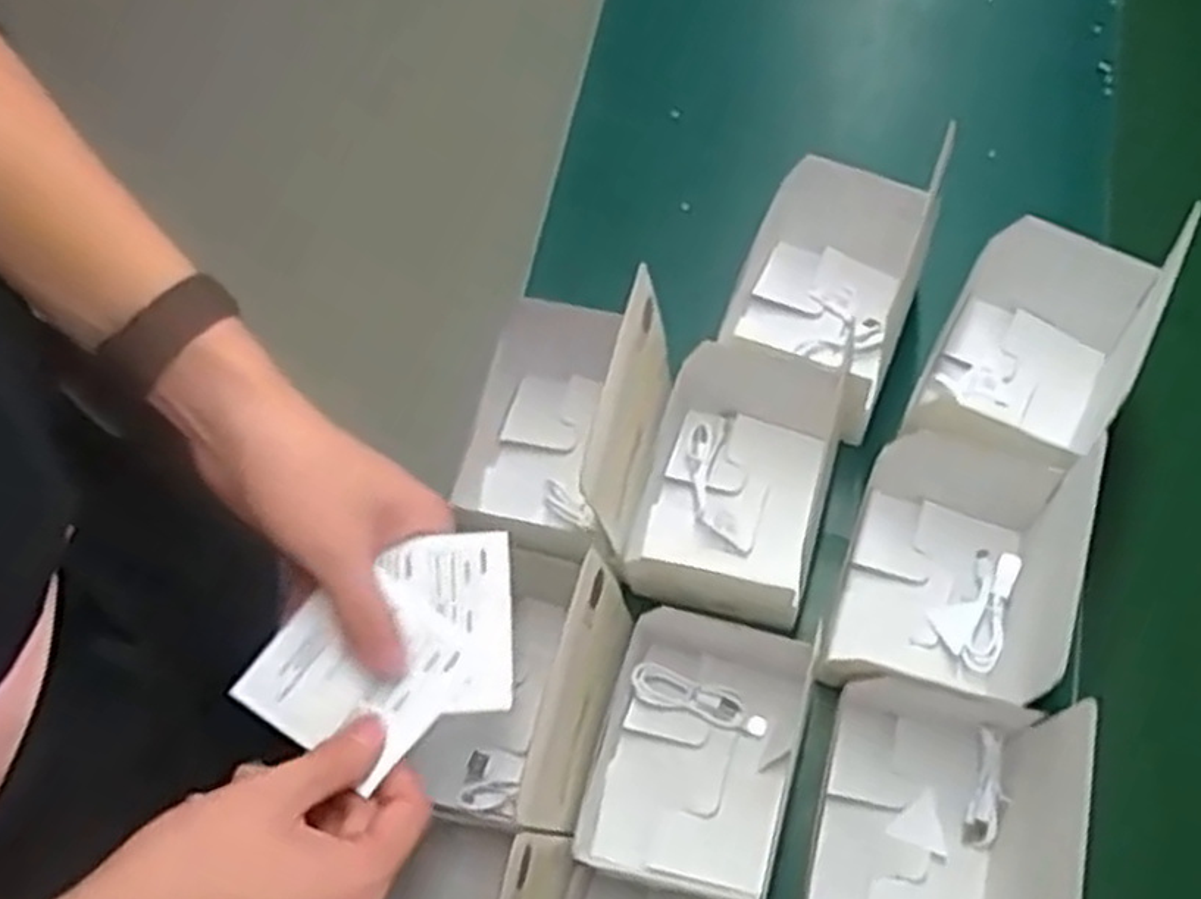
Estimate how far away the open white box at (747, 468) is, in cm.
70.9
